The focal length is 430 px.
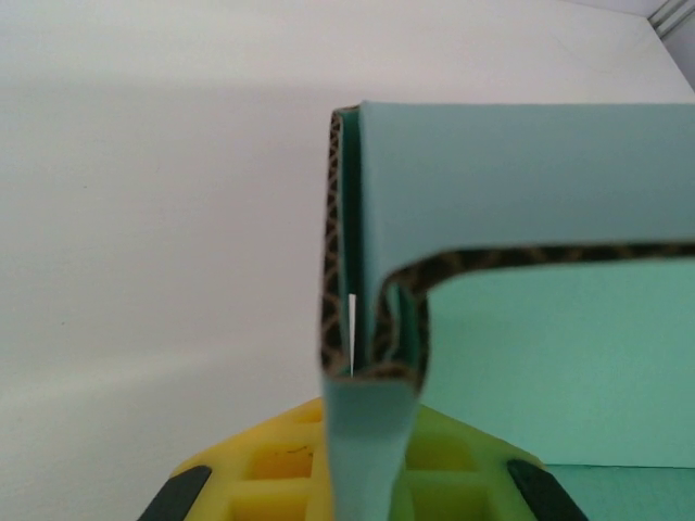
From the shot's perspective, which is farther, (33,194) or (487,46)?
(487,46)

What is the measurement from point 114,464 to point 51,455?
0.086 ft

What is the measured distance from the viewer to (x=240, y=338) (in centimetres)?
24.0

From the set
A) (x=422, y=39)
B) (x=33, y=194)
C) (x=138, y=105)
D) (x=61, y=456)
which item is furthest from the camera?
(x=422, y=39)

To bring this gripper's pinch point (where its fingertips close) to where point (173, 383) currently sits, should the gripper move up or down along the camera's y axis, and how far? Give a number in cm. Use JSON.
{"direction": "down", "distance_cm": 2.9}

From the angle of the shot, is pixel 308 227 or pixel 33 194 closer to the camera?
pixel 33 194

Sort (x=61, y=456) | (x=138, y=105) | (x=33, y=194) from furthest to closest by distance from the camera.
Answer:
(x=138, y=105)
(x=33, y=194)
(x=61, y=456)

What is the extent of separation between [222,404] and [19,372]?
3.70 inches

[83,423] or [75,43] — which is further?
[75,43]

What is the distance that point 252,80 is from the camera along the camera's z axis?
1.049ft

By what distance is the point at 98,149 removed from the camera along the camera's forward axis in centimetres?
25.3

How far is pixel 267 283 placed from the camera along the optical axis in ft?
0.850

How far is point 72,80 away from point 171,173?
3.37 inches

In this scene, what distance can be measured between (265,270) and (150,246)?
67mm

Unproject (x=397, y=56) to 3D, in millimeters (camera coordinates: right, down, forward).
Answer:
(50, -191, 397)

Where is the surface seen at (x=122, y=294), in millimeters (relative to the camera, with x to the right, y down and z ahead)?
(-119, 18, 226)

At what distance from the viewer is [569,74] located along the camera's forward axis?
50.9 centimetres

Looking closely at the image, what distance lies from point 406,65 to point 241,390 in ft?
1.062

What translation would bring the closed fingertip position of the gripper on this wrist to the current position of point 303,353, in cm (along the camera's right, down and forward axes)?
(-2.6, 2.0, 15.7)

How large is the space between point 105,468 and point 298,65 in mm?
304

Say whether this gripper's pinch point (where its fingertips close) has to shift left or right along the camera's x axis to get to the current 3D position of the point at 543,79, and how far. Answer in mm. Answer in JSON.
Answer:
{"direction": "right", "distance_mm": 225}

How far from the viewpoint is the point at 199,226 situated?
0.258 m

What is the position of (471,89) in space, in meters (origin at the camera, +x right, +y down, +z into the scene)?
(0.127, -0.170, 0.420)

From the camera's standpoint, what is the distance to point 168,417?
21.1 cm

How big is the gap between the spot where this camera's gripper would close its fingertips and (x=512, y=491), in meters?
0.042

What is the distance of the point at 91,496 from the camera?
0.188m

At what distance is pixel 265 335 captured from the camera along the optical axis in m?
0.246
